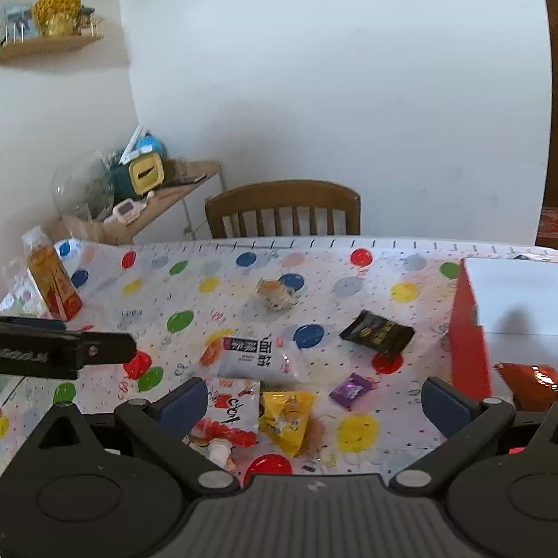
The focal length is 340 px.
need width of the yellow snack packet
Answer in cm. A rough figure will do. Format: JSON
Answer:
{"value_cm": 5}
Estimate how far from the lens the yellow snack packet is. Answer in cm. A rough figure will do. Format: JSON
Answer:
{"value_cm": 30}
